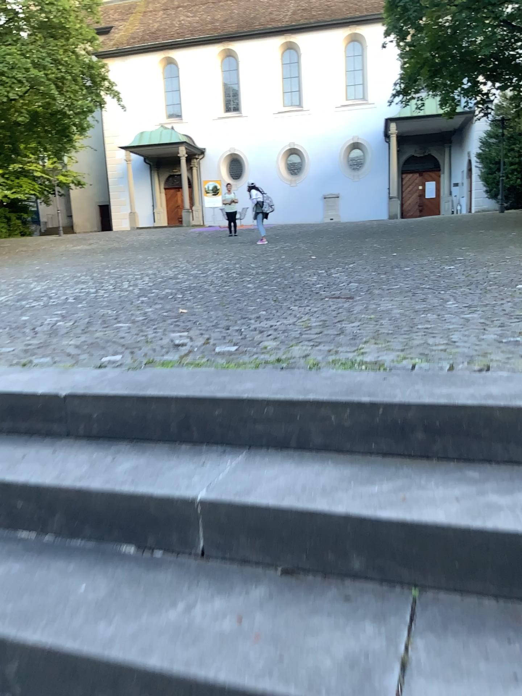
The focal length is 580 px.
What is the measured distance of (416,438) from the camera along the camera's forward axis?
4.65ft

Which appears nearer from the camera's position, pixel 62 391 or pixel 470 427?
pixel 470 427

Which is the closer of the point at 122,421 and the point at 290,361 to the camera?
the point at 122,421

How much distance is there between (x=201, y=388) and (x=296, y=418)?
351 millimetres

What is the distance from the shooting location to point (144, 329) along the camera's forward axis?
11.0 ft

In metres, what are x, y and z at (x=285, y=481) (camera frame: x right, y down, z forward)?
(0.06, 0.34, 1.38)

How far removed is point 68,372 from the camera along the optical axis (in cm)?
211

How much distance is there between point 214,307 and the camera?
4008 mm

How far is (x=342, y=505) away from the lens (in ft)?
4.08

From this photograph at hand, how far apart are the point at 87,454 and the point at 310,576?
0.75 m

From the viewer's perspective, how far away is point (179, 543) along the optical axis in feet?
4.30

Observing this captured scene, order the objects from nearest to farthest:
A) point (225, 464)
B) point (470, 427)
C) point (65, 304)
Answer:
point (470, 427)
point (225, 464)
point (65, 304)

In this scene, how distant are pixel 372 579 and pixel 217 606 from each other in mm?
318

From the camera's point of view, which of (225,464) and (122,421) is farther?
(122,421)

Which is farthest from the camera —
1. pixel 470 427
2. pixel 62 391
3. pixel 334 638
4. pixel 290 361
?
pixel 290 361

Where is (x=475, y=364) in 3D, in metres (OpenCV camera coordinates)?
(0.68, 0.08, 1.81)

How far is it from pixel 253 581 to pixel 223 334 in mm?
1852

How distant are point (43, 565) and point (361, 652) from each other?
2.53 feet

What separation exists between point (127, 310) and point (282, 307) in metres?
1.15

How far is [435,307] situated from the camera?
3441mm

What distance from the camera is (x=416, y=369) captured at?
1788 mm

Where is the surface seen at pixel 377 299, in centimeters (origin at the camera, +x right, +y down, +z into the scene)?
(80, -28, 390)

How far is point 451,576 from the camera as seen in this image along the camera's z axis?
3.65 feet
